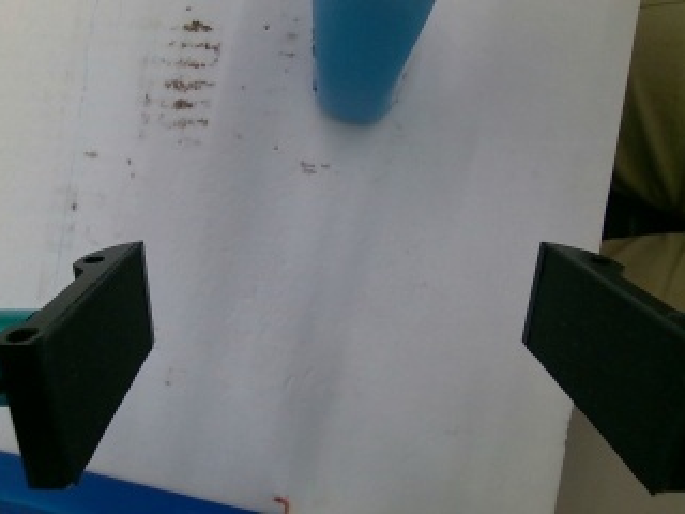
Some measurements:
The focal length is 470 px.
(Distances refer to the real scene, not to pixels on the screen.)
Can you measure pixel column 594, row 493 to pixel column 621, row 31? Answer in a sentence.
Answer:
The vector from pixel column 594, row 493 to pixel column 621, row 31 has a length of 80.8 cm.
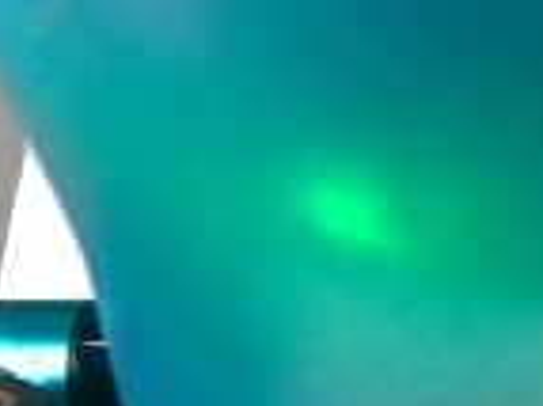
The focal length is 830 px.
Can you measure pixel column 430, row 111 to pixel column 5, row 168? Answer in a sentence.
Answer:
The vector from pixel column 430, row 111 to pixel column 5, row 168 has a length of 105.4 cm.
